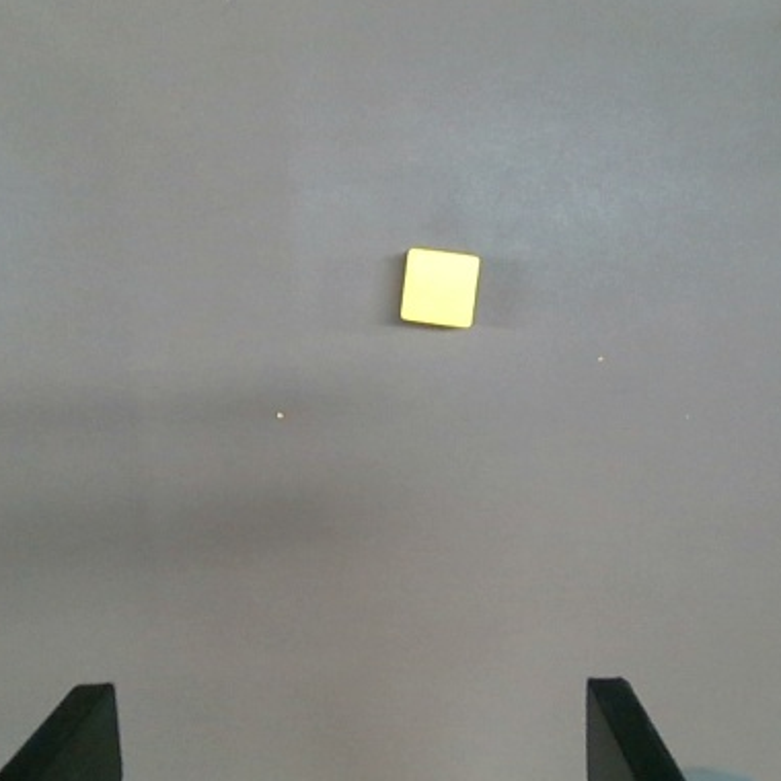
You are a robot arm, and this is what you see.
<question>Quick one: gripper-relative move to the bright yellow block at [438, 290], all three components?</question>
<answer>right: 4 cm; up: 9 cm; forward: 40 cm</answer>
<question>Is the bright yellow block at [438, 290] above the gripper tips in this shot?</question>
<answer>yes</answer>
